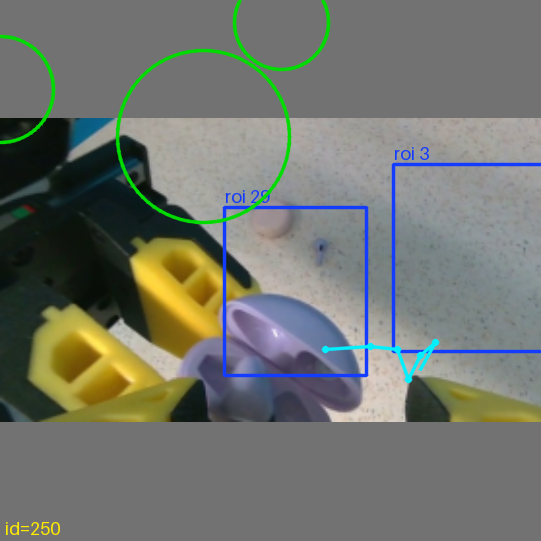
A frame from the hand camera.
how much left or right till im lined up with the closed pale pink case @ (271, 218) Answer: left 37 millimeters
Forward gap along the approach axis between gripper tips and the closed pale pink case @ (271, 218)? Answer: ~340 millimeters
